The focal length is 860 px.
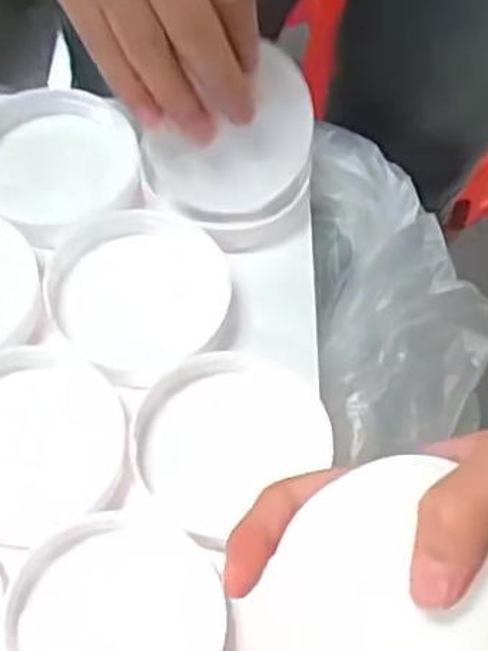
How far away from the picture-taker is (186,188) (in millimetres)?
383

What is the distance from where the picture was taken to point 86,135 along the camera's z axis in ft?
1.36

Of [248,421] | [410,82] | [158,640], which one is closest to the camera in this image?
[158,640]

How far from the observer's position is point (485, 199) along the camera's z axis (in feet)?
4.29

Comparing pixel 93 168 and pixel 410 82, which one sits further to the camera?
pixel 410 82

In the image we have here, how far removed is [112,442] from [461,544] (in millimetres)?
157

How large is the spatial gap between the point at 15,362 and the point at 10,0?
25.3 centimetres

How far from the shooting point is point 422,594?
226mm

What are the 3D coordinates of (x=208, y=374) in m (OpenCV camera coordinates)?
(-0.015, 0.020, 0.351)

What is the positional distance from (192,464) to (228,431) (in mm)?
20

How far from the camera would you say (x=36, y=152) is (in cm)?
39.9

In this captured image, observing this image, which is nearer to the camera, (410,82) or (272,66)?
(272,66)

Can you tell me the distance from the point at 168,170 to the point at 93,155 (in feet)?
0.16

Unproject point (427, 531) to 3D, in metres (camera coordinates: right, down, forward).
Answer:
(0.049, 0.055, 0.225)

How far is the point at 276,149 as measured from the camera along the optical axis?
38.1 cm

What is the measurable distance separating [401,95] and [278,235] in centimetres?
27.2

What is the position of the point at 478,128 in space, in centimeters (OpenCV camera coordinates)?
(16.8, -14.1, 63.8)

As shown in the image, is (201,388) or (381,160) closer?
(201,388)

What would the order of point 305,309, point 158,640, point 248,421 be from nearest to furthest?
1. point 158,640
2. point 248,421
3. point 305,309

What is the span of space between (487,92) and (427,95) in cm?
4.0

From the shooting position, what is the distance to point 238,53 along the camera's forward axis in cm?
35.4

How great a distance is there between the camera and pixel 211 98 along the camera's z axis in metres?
0.36

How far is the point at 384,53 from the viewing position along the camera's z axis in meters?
0.59
